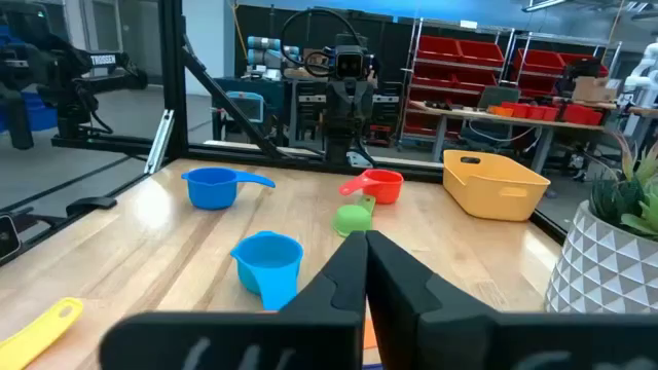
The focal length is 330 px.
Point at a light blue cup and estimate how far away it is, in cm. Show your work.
Position in the image: (268, 253)
Edge pixels: (246, 288), (298, 241)
Span in the image = √((298 − 246)² + (288 − 241)²) = 70 px
Real span ≈ 7.5 cm
Depth = focal length × real span ÷ span in the image = 330 × 7.5 ÷ 70 = 35.4 cm
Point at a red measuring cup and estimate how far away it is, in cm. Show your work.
Position in the image: (380, 181)
Edge pixels: (353, 179), (400, 190)
Span in the image = √((400 − 353)² + (190 − 179)²) = 48 px
Real span ≈ 8.9 cm
Depth = focal length × real span ÷ span in the image = 330 × 8.9 ÷ 48 = 61.2 cm
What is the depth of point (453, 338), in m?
0.045
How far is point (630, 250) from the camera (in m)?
0.279
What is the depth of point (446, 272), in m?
0.420
